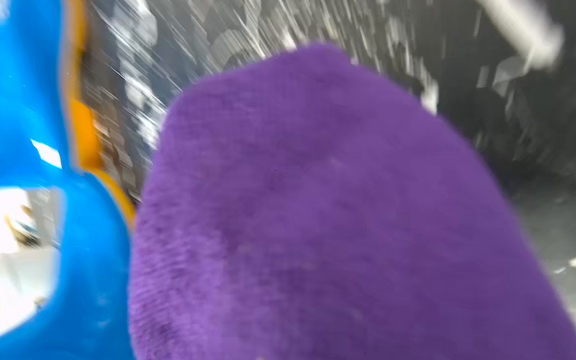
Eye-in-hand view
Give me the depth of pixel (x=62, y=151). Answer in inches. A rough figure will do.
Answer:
13
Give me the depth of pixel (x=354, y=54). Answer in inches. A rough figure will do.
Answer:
7
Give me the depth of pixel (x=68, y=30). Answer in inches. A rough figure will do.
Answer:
13
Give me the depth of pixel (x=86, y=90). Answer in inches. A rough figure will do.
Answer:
15
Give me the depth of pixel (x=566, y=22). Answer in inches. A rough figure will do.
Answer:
5
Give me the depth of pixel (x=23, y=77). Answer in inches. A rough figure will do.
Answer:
12
